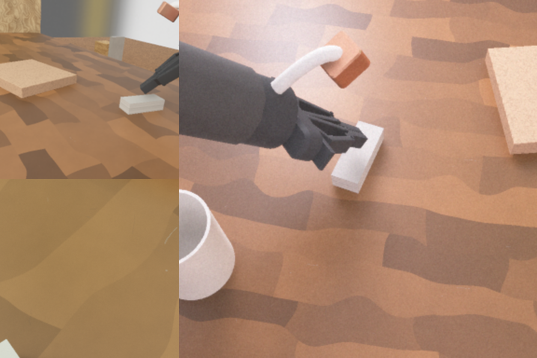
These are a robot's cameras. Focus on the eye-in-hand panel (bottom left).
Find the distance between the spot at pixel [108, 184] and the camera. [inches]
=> 9.9 inches
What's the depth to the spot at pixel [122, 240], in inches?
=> 9.0 inches
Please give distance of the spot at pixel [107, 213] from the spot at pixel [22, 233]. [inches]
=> 2.1 inches
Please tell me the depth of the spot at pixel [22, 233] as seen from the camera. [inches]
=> 9.0 inches
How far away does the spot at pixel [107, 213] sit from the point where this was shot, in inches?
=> 9.4 inches
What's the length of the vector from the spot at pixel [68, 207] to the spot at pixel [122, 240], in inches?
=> 1.6 inches
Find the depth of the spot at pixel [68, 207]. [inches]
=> 9.4 inches
